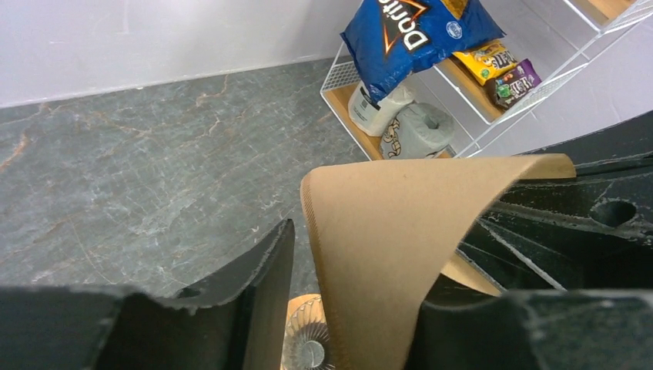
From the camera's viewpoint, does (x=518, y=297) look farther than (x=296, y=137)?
No

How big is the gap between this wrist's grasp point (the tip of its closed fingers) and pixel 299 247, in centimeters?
41.2

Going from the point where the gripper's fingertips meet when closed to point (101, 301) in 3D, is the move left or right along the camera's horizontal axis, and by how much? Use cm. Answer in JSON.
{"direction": "left", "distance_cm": 2.1}

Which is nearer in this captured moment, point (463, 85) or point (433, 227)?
point (433, 227)

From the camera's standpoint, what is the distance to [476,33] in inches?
20.65

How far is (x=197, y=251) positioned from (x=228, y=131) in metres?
0.233

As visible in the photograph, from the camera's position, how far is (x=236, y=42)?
25.12 inches

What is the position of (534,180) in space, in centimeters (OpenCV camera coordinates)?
(6.8, -0.2, 11.1)

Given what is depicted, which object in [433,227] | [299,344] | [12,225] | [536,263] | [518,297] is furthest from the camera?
[12,225]

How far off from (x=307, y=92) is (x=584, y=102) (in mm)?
527

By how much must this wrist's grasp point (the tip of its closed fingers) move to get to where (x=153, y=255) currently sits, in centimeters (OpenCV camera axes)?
(-25.2, 8.1, 32.2)

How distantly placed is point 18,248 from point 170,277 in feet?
0.613

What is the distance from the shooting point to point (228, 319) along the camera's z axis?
5.4 centimetres

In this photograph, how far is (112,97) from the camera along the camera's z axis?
1.869 feet

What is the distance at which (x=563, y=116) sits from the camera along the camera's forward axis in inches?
24.43

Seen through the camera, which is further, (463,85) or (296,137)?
(296,137)

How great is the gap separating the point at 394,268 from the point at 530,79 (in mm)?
549

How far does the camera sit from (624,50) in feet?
1.711

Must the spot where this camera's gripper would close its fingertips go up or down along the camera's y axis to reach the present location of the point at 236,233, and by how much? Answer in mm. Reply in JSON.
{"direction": "down", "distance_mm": 58}

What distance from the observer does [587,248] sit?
0.358 feet

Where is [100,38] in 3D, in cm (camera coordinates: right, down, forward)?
(-35.1, -22.4, 50.0)

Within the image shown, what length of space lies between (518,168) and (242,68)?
695 mm

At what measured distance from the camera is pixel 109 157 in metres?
0.518

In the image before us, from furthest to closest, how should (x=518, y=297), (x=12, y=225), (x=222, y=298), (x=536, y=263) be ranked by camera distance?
(x=12, y=225) > (x=536, y=263) > (x=222, y=298) > (x=518, y=297)

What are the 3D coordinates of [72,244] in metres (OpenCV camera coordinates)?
(-0.350, 0.080, 0.444)

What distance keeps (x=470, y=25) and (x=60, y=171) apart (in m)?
0.662

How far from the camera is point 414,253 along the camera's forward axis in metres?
0.089
